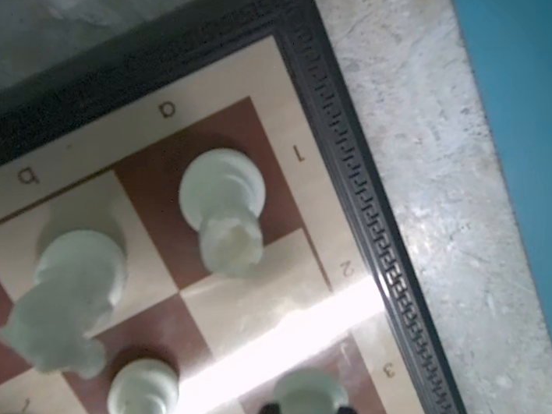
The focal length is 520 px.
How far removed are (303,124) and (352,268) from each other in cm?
3.6

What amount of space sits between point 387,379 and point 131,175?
8.3cm

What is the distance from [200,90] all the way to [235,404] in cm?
7.4

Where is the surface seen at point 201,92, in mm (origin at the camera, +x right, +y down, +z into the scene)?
(-16, -23, 109)

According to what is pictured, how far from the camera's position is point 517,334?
16.7cm

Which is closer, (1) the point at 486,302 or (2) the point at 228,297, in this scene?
(2) the point at 228,297

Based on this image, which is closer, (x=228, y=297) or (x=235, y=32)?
(x=235, y=32)

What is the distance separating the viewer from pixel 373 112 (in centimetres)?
13.2

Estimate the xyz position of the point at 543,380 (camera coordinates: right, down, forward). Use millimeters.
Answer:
(87, 51, 176)

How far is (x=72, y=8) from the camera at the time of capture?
0.367ft

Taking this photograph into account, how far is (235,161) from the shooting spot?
4.35 inches

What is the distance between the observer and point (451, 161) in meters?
0.141

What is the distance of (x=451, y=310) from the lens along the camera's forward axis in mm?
159

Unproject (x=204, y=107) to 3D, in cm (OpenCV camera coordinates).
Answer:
(-1.5, -2.0, 11.1)

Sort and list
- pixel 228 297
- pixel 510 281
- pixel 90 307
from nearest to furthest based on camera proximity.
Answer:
pixel 90 307 < pixel 228 297 < pixel 510 281

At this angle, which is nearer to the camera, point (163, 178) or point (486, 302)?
point (163, 178)

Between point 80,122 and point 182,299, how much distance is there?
4.4 cm

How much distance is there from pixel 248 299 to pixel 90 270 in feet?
0.121

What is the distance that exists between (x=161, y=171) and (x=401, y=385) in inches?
3.27

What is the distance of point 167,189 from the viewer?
0.116 metres

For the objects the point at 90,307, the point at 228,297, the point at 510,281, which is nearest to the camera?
the point at 90,307

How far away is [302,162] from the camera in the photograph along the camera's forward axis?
119 mm

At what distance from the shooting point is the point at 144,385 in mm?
126
